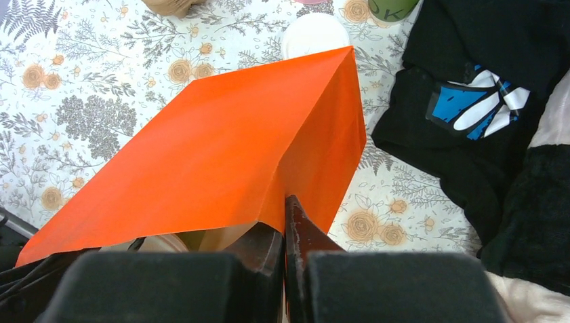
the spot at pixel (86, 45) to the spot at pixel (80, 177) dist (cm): 22.9
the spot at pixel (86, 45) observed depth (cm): 50.7
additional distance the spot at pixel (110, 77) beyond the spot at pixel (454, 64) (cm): 14.1
